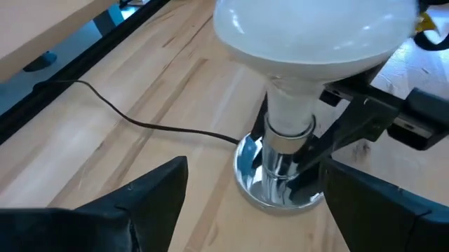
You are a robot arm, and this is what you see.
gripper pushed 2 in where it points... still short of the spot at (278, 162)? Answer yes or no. yes
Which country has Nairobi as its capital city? Kenya
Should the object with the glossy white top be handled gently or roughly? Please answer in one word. Gently
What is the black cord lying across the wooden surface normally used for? Carrying electrical power
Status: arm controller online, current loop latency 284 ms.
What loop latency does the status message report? 284 ms
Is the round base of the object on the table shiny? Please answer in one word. Yes
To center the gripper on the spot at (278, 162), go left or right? right
